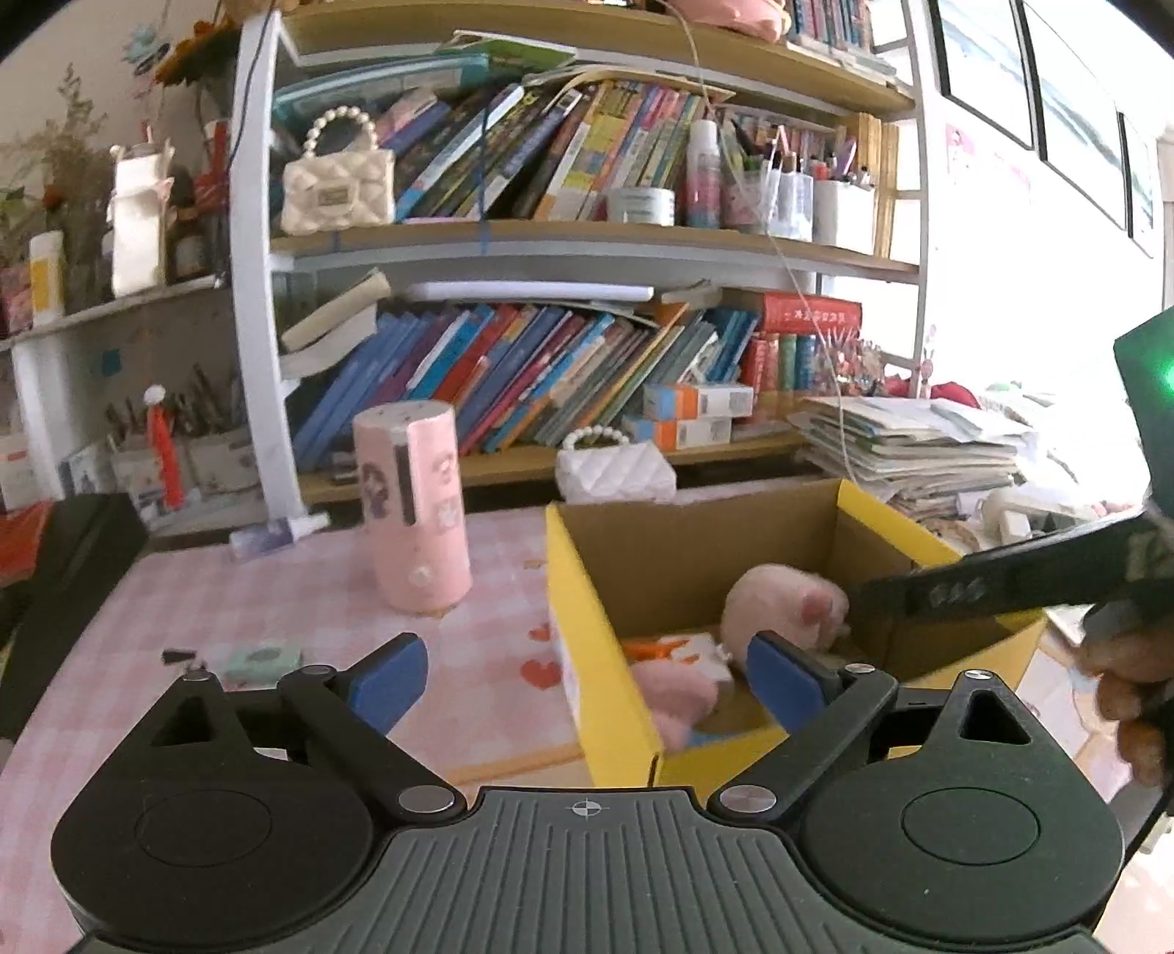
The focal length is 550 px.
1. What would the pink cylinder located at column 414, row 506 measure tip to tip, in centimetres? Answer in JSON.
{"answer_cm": 17.1}
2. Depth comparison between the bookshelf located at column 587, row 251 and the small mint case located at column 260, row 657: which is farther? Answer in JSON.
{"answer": "bookshelf"}
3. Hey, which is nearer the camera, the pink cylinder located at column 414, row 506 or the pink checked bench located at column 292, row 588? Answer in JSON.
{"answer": "pink cylinder"}
